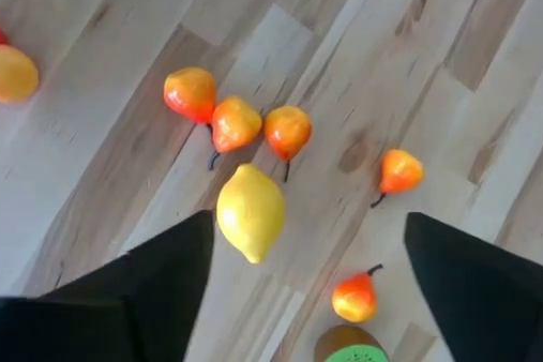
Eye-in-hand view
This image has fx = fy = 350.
what's the side-to-side gap from the fingers to the yellow lemon located at (250, 208) -> 2.7 cm left
Compute the depth of the yellow lemon located at (250, 208) in camera coordinates. -> 20.8 cm
